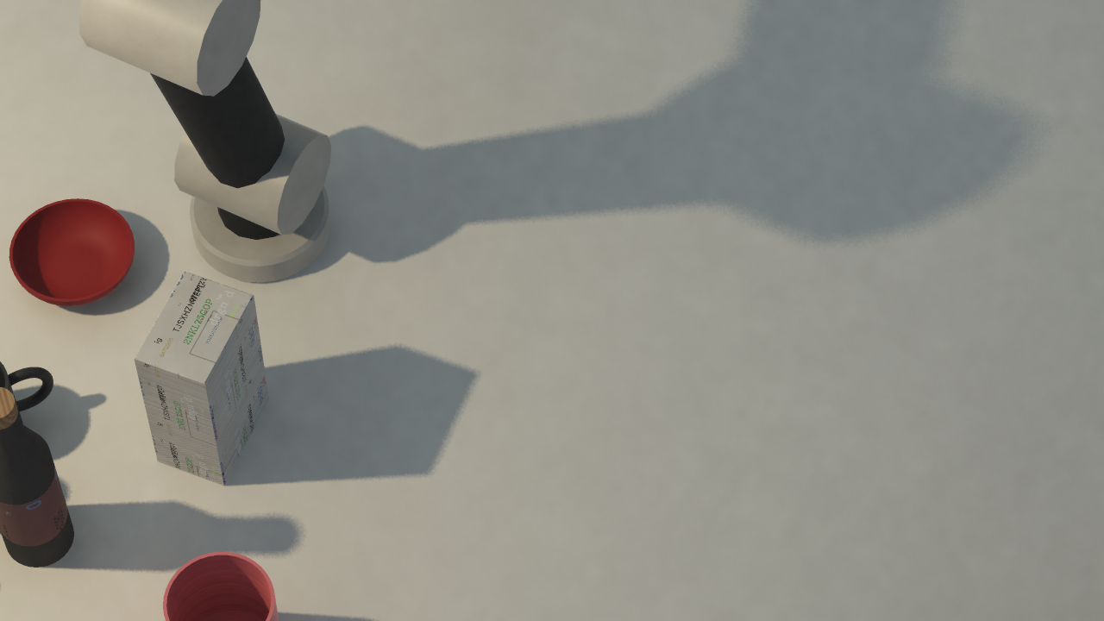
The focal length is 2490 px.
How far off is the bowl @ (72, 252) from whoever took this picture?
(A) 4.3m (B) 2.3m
(B) 2.3m
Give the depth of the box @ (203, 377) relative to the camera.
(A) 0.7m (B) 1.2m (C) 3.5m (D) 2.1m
(D) 2.1m
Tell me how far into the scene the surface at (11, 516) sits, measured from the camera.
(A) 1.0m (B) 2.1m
(B) 2.1m
